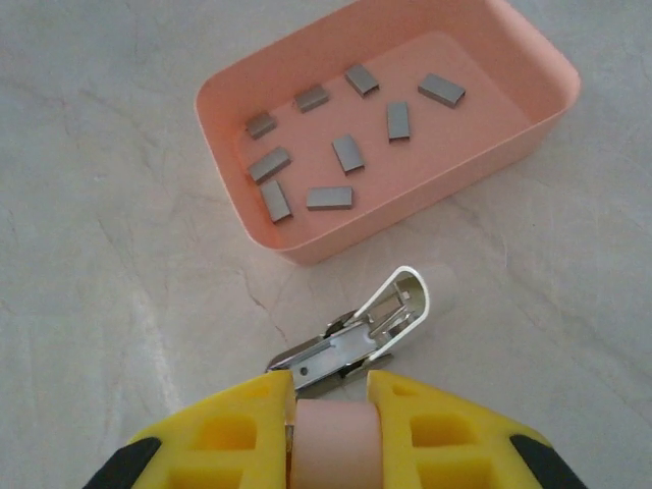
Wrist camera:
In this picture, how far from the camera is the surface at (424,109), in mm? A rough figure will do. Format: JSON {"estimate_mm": 251}
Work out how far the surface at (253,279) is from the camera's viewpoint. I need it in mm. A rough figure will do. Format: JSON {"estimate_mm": 234}
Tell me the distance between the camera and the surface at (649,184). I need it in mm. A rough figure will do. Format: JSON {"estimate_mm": 210}
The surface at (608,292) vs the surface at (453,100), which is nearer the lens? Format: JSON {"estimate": "surface at (608,292)"}
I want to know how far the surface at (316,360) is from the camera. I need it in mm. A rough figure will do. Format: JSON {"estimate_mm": 192}
